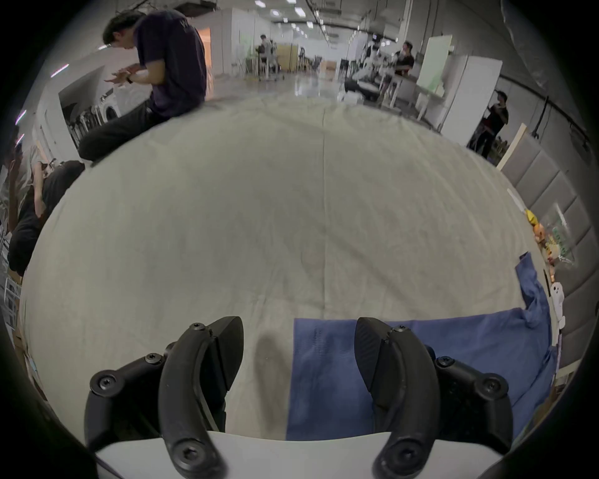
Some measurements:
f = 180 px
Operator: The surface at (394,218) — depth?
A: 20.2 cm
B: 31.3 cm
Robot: A
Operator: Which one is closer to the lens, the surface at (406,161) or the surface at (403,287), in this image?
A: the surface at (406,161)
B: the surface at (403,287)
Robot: B
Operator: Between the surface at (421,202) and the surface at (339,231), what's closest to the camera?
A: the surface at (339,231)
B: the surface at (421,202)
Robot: A
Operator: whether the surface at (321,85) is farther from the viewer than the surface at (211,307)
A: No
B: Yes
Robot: B
